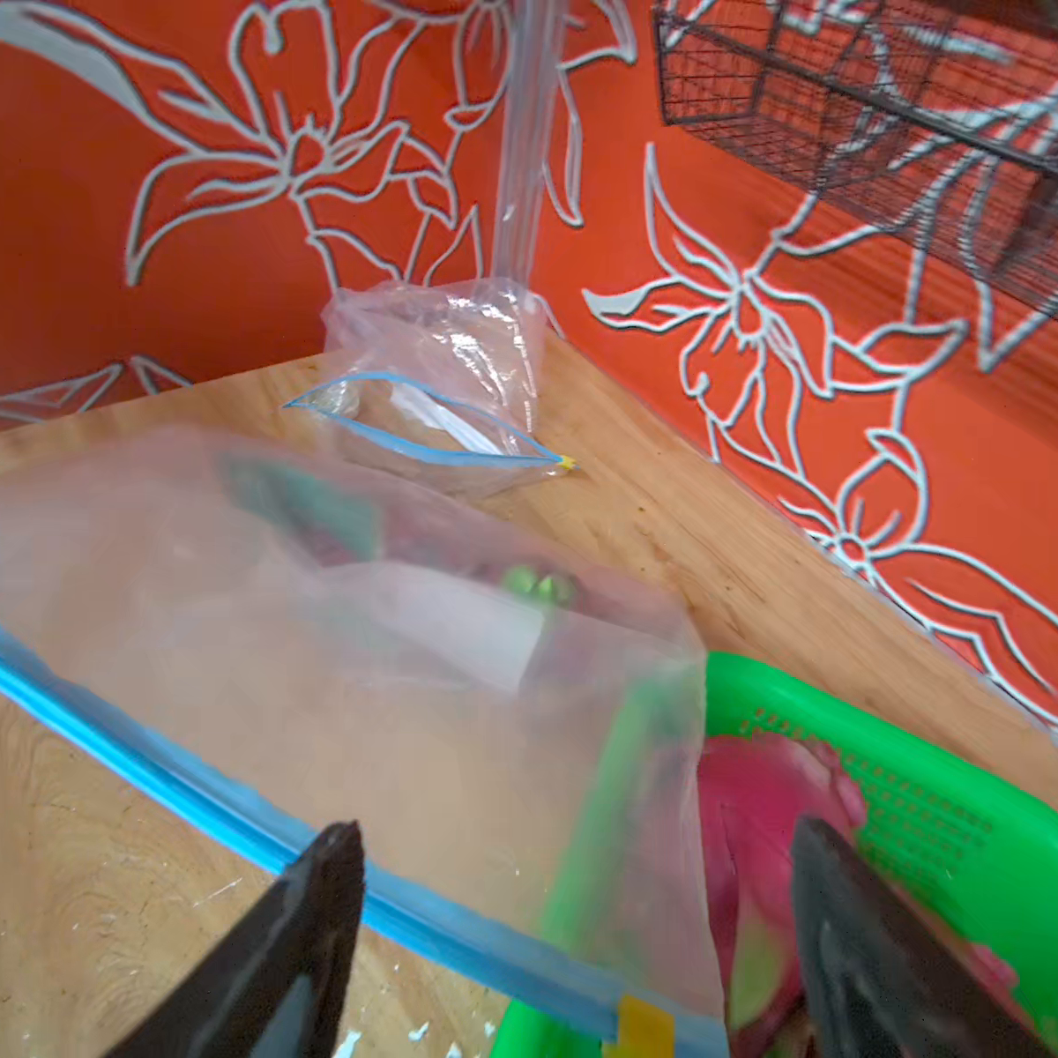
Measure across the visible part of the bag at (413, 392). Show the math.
Physical span ≈ 20.7 cm
Opposite edges: (311, 409), (537, 372)
Apparent span = √((537 - 311)² + (409 - 372)²) = 229 px
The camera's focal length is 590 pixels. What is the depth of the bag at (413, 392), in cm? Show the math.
Depth = focal length · physical span / apparent span = 590 · 20.7 / 229 = 53.3 cm
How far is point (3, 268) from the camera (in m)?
0.447
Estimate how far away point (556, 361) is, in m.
0.679
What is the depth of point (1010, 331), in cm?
42.3
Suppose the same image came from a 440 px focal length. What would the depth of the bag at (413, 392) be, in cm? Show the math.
Depth = focal length · physical span / apparent span = 440 · 20.7 / 229 = 39.8 cm
